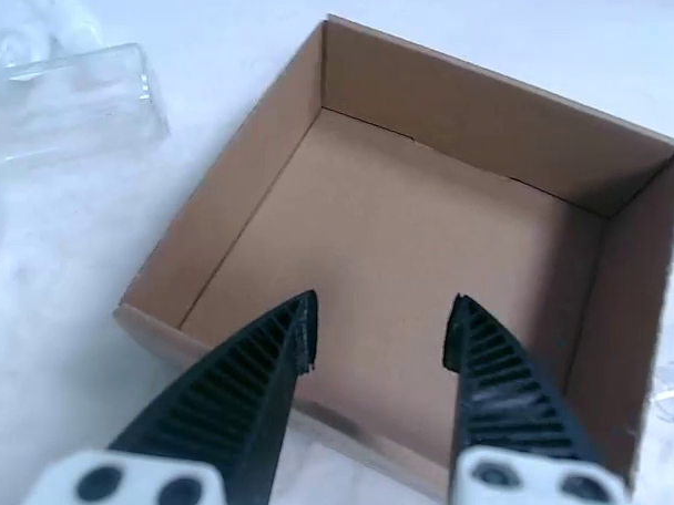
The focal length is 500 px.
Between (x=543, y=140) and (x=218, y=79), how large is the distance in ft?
0.584

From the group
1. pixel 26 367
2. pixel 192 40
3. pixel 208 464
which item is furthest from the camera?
pixel 192 40

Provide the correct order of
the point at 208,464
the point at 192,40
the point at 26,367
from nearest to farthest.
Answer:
the point at 208,464
the point at 26,367
the point at 192,40

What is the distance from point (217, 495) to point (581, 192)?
8.90 inches

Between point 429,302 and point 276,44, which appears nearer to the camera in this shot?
point 429,302

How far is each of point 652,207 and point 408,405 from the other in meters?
0.127

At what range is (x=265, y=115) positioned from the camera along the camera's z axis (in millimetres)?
211

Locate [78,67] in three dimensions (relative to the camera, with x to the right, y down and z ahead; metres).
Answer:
(-0.143, -0.103, 0.283)

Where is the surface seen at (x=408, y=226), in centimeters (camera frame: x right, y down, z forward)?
(3.5, -1.3, 24.1)

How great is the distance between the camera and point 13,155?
9.88 inches

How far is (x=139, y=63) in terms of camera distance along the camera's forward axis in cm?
28.8

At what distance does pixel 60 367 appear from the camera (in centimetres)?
20.3

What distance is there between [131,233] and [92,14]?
0.528 feet

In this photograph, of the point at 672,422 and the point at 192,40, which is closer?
the point at 672,422

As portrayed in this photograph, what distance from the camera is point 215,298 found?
217mm

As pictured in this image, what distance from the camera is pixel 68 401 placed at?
19.6 centimetres

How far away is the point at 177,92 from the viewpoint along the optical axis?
11.02 inches

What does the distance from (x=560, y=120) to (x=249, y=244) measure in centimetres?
14.6

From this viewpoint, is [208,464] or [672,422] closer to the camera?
[208,464]

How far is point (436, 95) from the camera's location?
23.0 centimetres

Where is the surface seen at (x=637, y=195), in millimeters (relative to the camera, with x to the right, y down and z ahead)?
(134, -26, 221)

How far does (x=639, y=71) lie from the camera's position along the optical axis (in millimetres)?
303

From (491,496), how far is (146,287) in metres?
0.138
